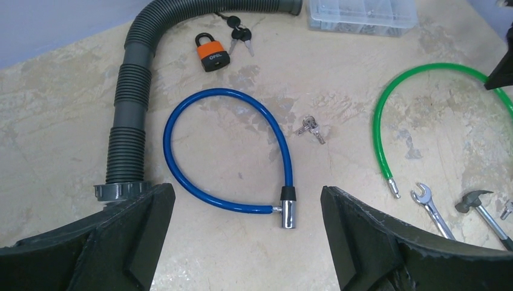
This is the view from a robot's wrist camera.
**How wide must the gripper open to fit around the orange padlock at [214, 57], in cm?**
The true width of the orange padlock at [214, 57] is 4 centimeters.

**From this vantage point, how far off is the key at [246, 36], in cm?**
Measured from the camera, the key at [246, 36] is 47 centimeters away.

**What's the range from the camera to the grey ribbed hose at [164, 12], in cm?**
Measured from the camera, the grey ribbed hose at [164, 12] is 42 centimeters away.

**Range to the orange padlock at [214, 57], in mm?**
From the viewpoint of this photo, the orange padlock at [214, 57] is 425 millimeters away.

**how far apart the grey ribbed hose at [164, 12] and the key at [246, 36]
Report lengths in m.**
Measured in 3D, the distance from the grey ribbed hose at [164, 12] to the key at [246, 36] is 0.14 meters.

